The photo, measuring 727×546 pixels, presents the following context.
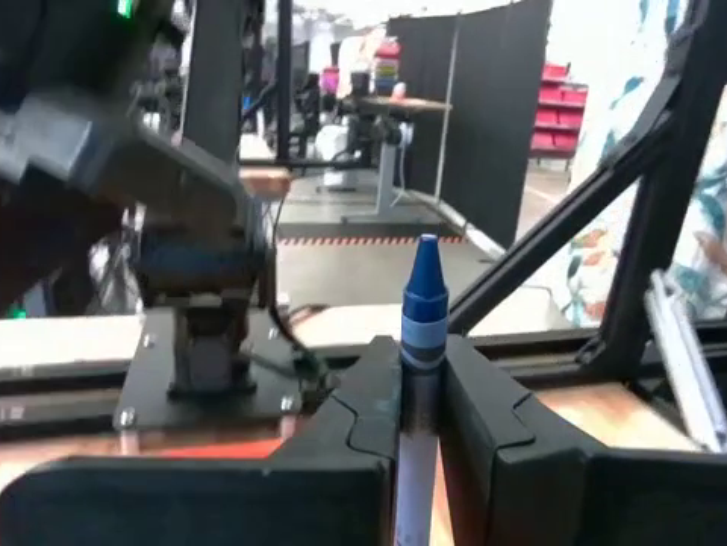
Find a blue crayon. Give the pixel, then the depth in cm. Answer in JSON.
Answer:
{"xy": [421, 310], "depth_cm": 8.6}

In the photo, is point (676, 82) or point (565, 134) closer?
point (676, 82)

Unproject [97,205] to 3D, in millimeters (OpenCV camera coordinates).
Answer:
(-91, -23, 168)

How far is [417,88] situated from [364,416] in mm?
4488

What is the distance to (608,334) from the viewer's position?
1.436 ft

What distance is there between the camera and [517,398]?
0.245ft

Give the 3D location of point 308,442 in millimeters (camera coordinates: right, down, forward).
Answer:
(-7, 21, 61)

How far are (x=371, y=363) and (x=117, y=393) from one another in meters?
0.342

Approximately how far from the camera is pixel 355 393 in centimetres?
7.6

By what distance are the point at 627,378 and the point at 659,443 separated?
0.269 ft

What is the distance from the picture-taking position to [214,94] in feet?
1.106

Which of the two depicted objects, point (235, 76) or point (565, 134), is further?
point (565, 134)

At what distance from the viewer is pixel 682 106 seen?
0.359m

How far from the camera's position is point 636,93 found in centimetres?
207.7

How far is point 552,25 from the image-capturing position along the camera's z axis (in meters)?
3.042

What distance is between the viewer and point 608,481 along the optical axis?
0.123 feet

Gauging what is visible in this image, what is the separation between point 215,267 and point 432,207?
4224 mm
